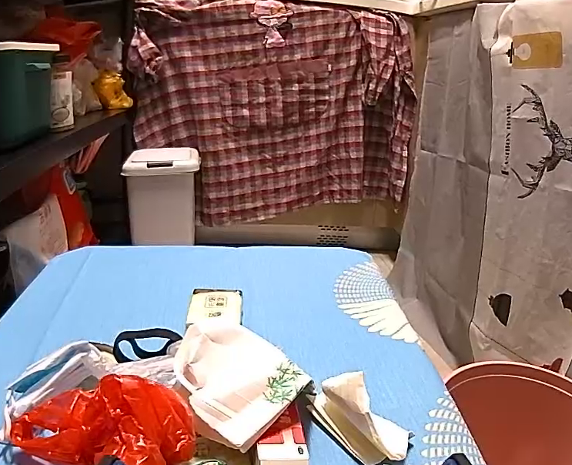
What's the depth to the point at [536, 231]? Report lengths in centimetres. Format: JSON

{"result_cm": 68.9}

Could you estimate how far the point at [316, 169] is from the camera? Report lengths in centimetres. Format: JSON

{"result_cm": 141.9}

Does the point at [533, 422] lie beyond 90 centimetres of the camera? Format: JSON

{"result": false}

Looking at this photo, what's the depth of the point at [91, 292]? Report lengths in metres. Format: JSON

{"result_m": 0.543}

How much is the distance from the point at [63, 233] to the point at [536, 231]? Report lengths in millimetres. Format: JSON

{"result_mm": 871}

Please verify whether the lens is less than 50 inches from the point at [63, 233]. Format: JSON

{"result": true}

